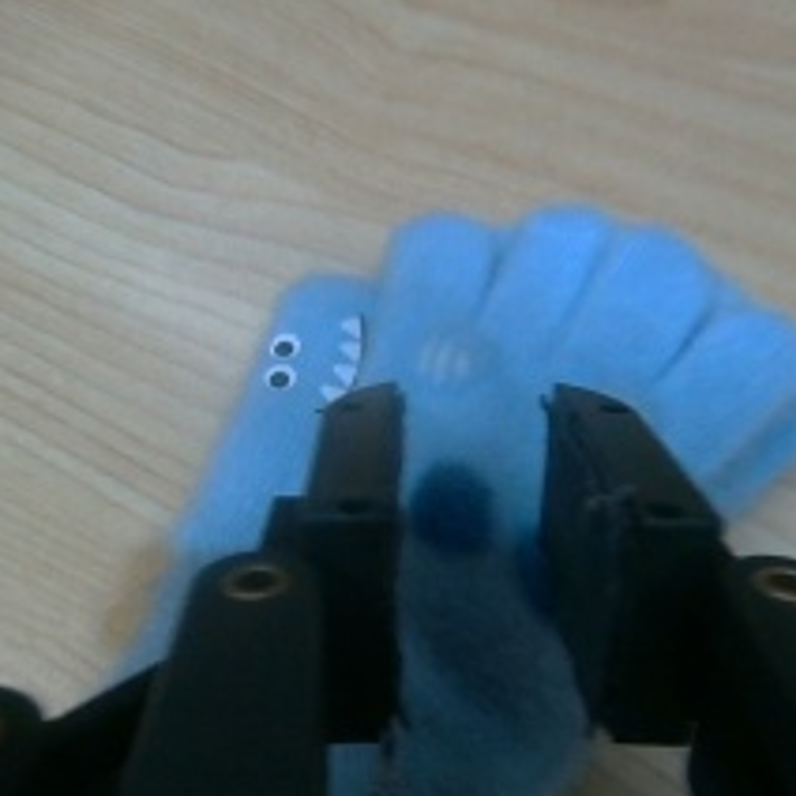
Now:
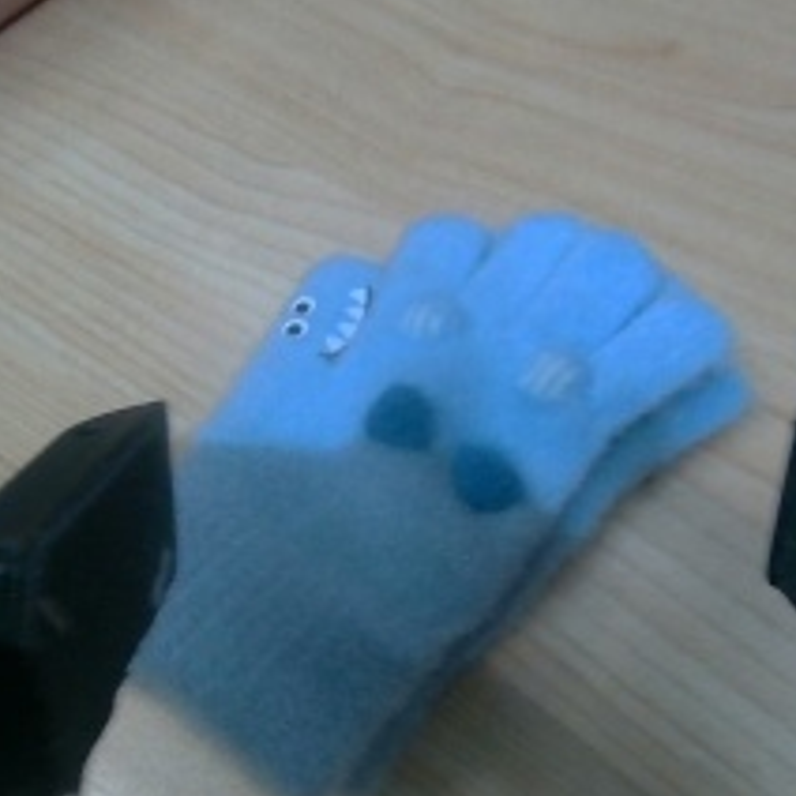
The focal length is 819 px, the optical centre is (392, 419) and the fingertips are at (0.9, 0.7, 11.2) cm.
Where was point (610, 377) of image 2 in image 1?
[684, 416]
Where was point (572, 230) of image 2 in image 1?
[601, 230]
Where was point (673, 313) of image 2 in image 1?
[744, 330]
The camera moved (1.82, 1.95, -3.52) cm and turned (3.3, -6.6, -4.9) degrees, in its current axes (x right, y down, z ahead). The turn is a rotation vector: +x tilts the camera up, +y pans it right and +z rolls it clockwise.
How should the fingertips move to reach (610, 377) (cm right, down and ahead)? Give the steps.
Same point in image 1: (684, 416)
Lens distortion: small
With the camera's turn undone = (684, 416) rotated by (-3.3, 6.6, 4.9) degrees = (793, 495)
Parallax in x = 793 - 610 = 183 px
Pixels from centre = 793 - 392 = 401 px
Depth = (focal length * move right - pixels from centre * move ahead) / parallax = (819 * 1.82 - 401 * (-3.52)) / 183 = (1490.58 - (-1411.52)) / 183 = 2902.1 / 183 = 15.9 cm
Right of the camera = (x - centre x) * depth / focal length = (610 - 392) * 15.9 / 819 = 4.2 cm
Down from the camera = (y - centre y) * depth / focal length = (377 - 419) * 15.9 / 819 = -0.8 cm
Offset = (right, down, depth) - fingertips = (4.2, -0.8, 15.9) - (0.9, 0.7, 11.2) = (3.3, -1.5, 4.7) cm
Between the fingers? no
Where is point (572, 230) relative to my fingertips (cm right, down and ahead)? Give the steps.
Same point in image 1: (601, 230)
Lens distortion: small
With the camera's turn undone = (601, 230) rotated by (-3.3, 6.6, 4.9) degrees = (716, 296)
Parallax in x = 716 - 572 = 144 px
Pixels from centre = 716 - 392 = 324 px
Depth = (focal length * move right - pixels from centre * move ahead) / parallax = (819 * 1.82 - 324 * (-3.52)) / 144 = (1490.58 - (-1140.48)) / 144 = 2631.06 / 144 = 18.3 cm
Right of the camera = (x - centre x) * depth / focal length = (572 - 392) * 18.3 / 819 = 4.0 cm
Down from the camera = (y - centre y) * depth / focal length = (230 - 419) * 18.3 / 819 = -4.2 cm
Offset = (right, down, depth) - fingertips = (4.0, -4.2, 18.3) - (0.9, 0.7, 11.2) = (3.1, -4.9, 7.1) cm
Between the fingers? no
